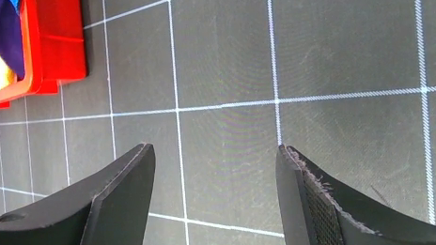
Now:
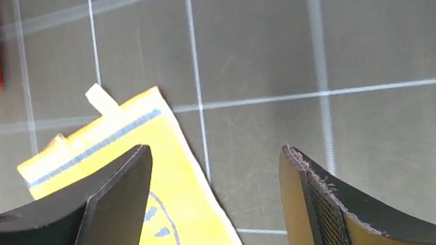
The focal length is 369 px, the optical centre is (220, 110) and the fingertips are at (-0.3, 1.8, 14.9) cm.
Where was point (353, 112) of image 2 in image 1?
out of view
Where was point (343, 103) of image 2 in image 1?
out of view
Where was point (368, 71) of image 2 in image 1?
out of view
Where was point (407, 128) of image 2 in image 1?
out of view
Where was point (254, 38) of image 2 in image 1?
[340, 25]
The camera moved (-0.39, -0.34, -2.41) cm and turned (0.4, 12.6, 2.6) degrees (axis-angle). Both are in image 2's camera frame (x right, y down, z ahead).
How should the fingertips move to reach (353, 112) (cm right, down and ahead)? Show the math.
Same point in image 1: out of view, so can't triangulate
Depth ≈ 26.8 cm
Right of the camera = (x - centre x) * depth / focal length = (353 - 220) * 26.8 / 369 = 9.7 cm
Down from the camera = (y - centre y) * depth / focal length = (112 - 110) * 26.8 / 369 = 0.1 cm
Offset = (right, down, depth) - fingertips = (9.7, 0.1, 26.8) - (-0.3, 1.8, 14.9) = (10.0, -1.7, 11.9) cm
Is that point where the fingertips would close? no
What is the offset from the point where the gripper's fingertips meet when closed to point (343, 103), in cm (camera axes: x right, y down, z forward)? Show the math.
Same point in image 1: out of view, so can't triangulate
Depth ≈ 27.0 cm
Right of the camera = (x - centre x) * depth / focal length = (343 - 220) * 27.0 / 369 = 9.0 cm
Down from the camera = (y - centre y) * depth / focal length = (103 - 110) * 27.0 / 369 = -0.5 cm
Offset = (right, down, depth) - fingertips = (9.0, -0.5, 27.0) - (-0.3, 1.8, 14.9) = (9.3, -2.3, 12.1) cm
Is that point where the fingertips would close? no
